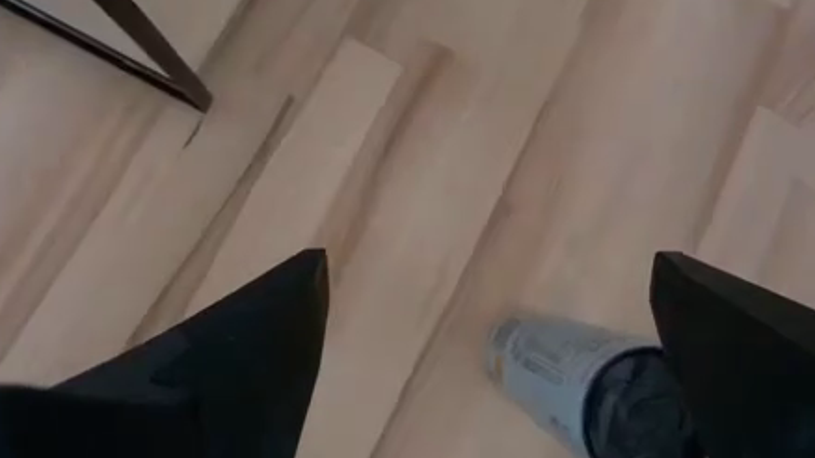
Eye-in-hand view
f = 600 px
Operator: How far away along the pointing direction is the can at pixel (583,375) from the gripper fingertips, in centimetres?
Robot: 9.7 cm
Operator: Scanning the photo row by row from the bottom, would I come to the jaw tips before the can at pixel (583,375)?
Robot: No
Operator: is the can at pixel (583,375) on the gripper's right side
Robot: Yes
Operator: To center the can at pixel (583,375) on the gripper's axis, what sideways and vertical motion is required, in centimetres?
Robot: Right by 4.2 cm and down by 9.5 cm
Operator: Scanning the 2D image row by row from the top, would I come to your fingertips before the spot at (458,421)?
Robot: Yes
